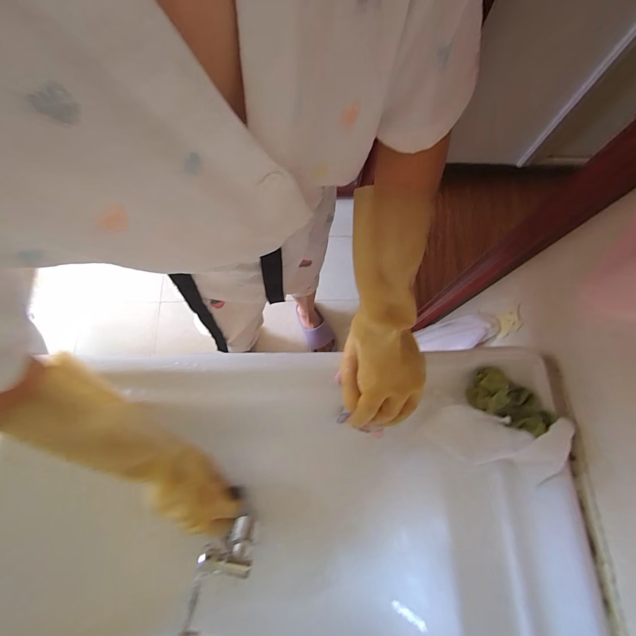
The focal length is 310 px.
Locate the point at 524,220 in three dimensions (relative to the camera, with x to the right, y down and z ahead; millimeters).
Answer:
(300, -141, 453)

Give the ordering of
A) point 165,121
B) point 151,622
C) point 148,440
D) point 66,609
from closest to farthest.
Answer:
point 165,121, point 148,440, point 66,609, point 151,622

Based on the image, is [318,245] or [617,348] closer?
[617,348]

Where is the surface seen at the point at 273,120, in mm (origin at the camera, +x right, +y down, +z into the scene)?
(-30, -135, 213)

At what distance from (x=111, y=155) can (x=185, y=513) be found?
1.201ft

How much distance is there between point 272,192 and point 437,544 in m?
0.435

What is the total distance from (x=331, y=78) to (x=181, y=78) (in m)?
0.106

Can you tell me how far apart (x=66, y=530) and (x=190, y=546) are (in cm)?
19.5

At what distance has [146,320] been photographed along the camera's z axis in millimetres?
1222

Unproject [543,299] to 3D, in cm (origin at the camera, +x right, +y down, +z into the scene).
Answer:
(29.6, -2.5, 41.0)

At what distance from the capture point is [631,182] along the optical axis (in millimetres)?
288

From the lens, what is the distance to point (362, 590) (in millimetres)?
399

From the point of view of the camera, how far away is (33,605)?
36.7 centimetres

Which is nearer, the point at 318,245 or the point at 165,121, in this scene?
the point at 165,121

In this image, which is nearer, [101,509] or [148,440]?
[148,440]

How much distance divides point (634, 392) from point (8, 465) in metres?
0.688

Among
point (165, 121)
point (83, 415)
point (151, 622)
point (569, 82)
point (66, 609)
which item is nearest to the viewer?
point (165, 121)

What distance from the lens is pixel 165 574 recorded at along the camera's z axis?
0.494 meters

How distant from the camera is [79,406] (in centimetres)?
30.4

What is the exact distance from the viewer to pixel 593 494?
1.104 ft

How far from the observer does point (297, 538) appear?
44.5 centimetres

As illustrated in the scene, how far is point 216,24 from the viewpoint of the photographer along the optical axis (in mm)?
156
